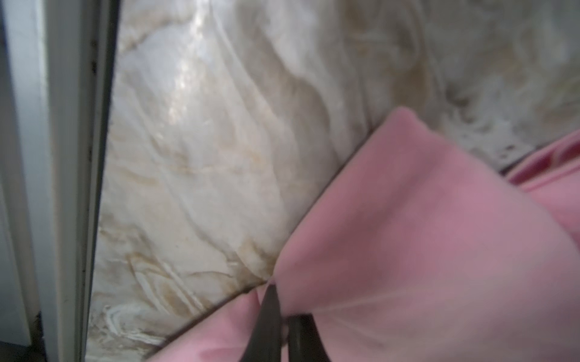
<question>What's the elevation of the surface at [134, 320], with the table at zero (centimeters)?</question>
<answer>~0.0 cm</answer>
